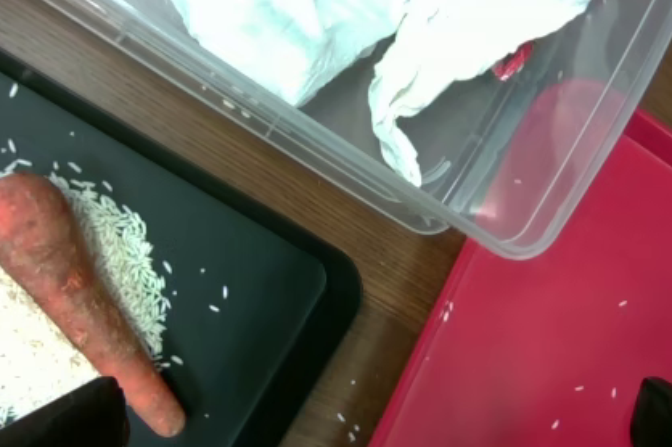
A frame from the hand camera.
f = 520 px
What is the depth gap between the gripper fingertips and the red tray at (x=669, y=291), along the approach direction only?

242 mm more.

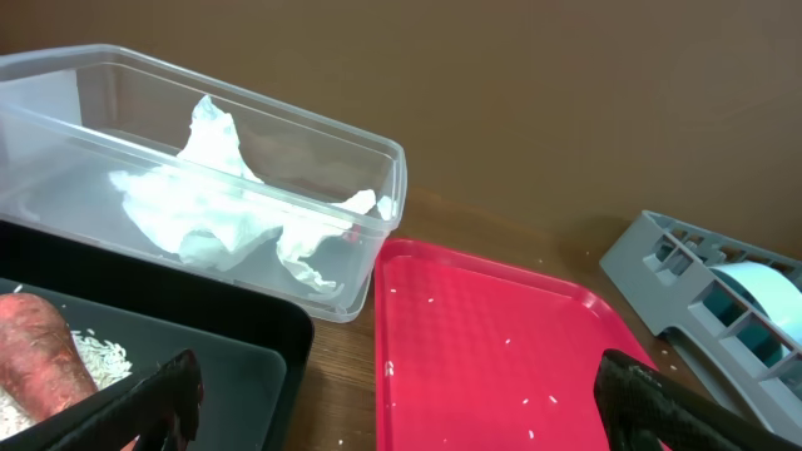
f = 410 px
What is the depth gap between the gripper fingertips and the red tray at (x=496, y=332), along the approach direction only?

239 mm more.

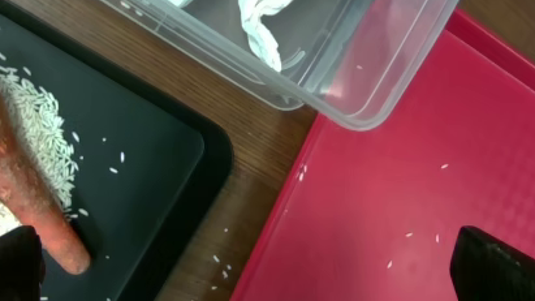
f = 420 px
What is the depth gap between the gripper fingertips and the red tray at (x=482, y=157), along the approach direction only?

242 mm more.

